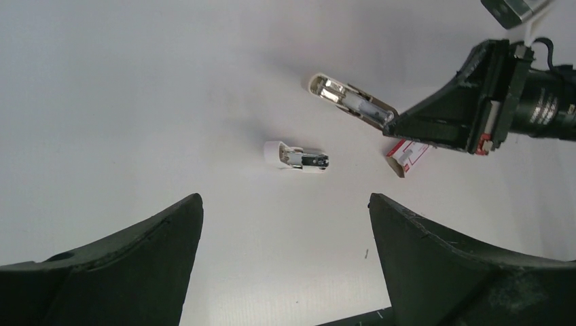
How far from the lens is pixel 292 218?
350 millimetres

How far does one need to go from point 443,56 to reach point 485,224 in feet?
0.885

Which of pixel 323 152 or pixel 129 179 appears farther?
pixel 323 152

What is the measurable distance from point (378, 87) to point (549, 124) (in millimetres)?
205

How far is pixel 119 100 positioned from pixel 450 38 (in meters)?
0.485

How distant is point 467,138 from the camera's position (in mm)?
268

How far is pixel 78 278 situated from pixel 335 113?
1.159 ft

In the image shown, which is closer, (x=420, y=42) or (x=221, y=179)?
(x=221, y=179)

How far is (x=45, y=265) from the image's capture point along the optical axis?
0.061 m

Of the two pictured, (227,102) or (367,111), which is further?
(227,102)

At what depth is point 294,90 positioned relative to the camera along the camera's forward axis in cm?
37.0

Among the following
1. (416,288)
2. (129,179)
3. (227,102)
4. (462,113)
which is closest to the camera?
(416,288)

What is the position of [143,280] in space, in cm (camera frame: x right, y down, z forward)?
(-4.4, 3.5, 8.8)

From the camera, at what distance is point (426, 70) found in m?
0.444

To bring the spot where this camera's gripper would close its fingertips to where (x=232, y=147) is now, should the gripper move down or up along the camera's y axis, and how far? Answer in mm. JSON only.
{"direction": "up", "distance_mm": 38}

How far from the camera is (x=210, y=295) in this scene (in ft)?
1.022

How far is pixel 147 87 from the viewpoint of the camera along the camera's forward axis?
31.4 centimetres

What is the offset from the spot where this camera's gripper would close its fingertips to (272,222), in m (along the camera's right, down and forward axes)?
(-0.019, 0.049, 0.193)

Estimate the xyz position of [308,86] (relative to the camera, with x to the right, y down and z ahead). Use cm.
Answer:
(2.2, -10.1, 37.6)

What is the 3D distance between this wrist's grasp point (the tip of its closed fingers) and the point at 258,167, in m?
0.198

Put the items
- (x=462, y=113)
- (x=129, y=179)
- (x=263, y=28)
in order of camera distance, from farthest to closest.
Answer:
(x=263, y=28) > (x=129, y=179) > (x=462, y=113)

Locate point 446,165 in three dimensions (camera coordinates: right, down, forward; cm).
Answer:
(23.4, 0.0, 43.6)

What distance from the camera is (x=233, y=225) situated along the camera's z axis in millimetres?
327

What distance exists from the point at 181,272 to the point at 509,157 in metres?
0.550

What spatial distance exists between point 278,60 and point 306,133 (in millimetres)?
97

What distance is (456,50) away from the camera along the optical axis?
46.9cm

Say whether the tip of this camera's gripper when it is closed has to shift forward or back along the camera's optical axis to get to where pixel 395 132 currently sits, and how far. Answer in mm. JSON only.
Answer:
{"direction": "forward", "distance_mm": 146}
